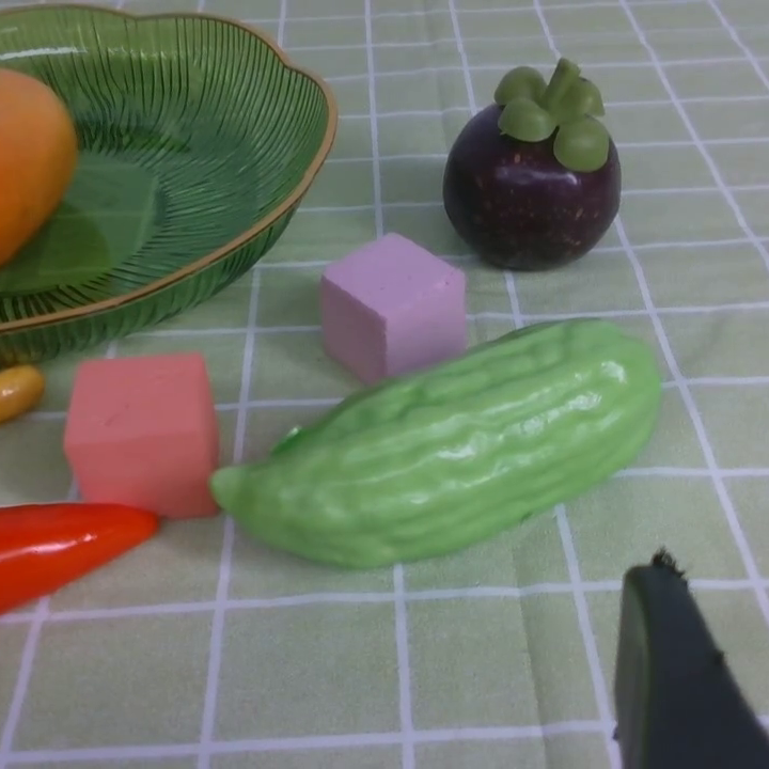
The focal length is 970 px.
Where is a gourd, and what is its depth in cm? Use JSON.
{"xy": [448, 438], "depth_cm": 24.6}
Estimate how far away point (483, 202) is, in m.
0.348
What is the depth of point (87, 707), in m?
0.245
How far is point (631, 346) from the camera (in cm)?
27.5
